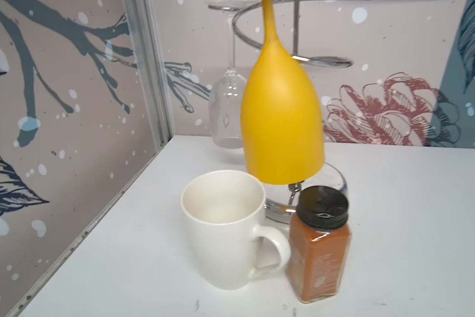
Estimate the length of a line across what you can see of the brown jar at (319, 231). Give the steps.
Actual span: about 10.8 cm
Endpoints: (313, 300), (324, 186)
Apparent span = sqrt((324 - 313)^2 + (300 - 186)^2) = 115 px
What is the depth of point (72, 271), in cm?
33.9
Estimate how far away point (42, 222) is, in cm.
39.5
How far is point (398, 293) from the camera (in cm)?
28.2
